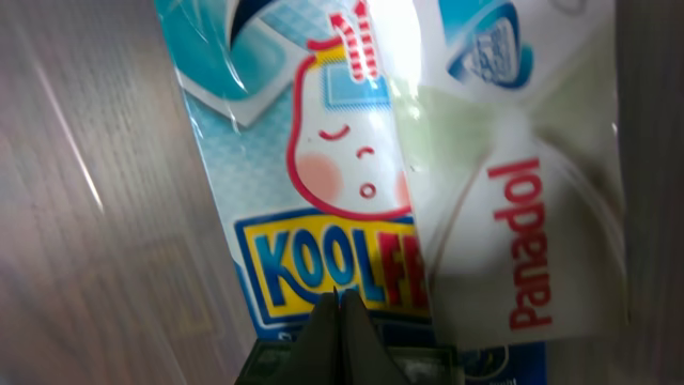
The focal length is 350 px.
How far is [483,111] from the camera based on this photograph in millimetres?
73

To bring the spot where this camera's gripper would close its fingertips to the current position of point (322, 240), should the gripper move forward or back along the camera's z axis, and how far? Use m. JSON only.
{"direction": "forward", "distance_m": 0.019}

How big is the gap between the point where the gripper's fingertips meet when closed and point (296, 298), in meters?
0.030

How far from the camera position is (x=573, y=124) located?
0.072 m

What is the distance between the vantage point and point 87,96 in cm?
13.2

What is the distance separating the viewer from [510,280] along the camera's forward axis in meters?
0.085

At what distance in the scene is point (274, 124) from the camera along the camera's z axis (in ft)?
0.344

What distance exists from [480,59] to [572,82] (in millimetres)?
19

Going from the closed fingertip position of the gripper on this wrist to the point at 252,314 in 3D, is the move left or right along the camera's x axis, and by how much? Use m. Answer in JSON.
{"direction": "left", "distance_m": 0.031}

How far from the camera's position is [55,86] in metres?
0.131

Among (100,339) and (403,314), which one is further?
(100,339)

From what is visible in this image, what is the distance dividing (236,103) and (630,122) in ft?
0.469

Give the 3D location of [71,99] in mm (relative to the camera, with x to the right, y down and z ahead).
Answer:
(-103, -35, 132)

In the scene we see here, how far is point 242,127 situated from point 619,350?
0.191m

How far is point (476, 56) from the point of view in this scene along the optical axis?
70mm

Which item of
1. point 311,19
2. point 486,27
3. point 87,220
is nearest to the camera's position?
point 486,27

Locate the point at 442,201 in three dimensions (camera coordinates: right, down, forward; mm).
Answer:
(24, 2, 80)

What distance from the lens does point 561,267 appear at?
0.084m

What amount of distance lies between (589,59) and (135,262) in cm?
17.2

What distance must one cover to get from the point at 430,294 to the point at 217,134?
0.252 ft

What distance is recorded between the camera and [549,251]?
0.082 meters

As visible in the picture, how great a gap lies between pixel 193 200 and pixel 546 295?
127mm

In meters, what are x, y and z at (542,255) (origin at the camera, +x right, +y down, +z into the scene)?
(0.049, 0.015, 0.083)

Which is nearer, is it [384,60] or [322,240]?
[384,60]

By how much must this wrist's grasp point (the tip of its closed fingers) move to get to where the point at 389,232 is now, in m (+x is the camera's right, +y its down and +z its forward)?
(0.016, -0.021, 0.017)

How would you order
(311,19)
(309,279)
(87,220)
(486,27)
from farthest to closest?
1. (87,220)
2. (309,279)
3. (311,19)
4. (486,27)
